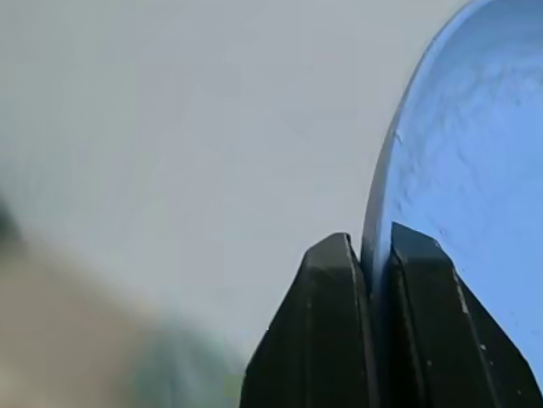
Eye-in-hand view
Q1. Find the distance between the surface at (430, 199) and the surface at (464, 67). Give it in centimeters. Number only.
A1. 3.5

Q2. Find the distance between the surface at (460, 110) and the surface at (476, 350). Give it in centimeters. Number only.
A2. 8.2

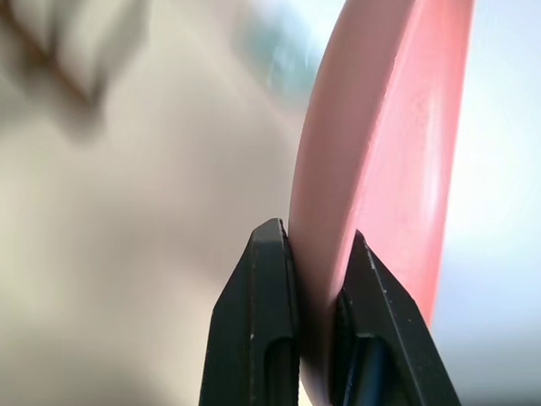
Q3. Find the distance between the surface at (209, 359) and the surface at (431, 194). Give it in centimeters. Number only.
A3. 18.7

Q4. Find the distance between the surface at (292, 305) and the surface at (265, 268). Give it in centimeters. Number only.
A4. 0.9

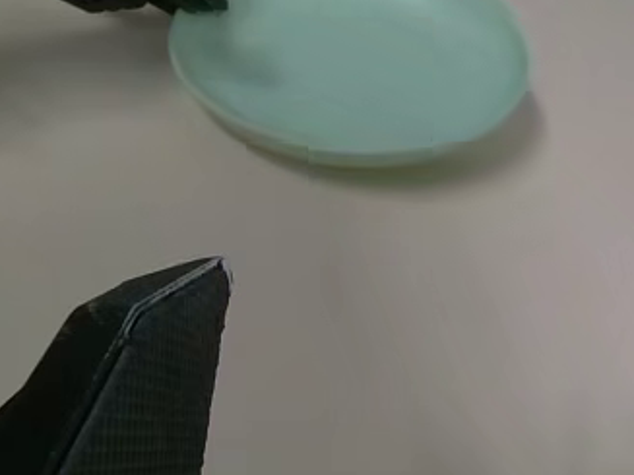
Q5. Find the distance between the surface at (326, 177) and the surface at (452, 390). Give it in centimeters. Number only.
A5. 13.2

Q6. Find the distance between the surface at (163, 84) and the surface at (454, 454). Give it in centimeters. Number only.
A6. 25.0

